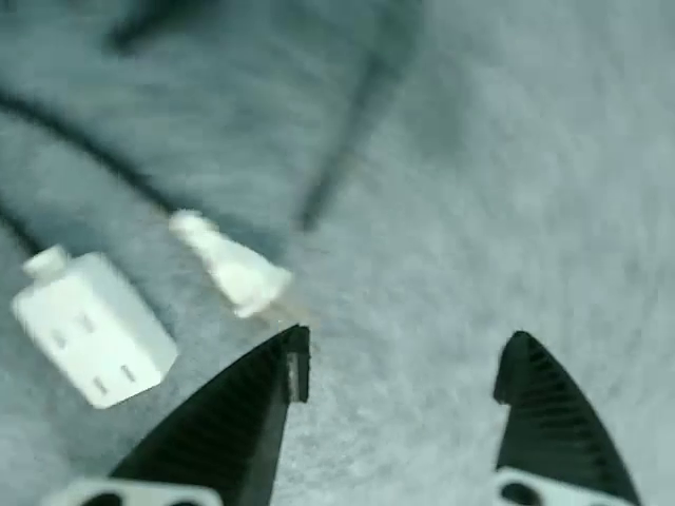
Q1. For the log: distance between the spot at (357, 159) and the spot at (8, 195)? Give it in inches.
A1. ~4.5 inches.

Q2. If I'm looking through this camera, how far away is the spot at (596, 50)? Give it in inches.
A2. ~5.6 inches.

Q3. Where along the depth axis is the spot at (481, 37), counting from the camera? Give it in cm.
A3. ~14.0 centimeters.

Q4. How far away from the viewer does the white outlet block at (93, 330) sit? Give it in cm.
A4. ~16.2 centimeters.

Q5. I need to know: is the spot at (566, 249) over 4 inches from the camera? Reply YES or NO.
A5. YES.

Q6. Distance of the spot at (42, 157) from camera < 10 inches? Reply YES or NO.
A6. YES.

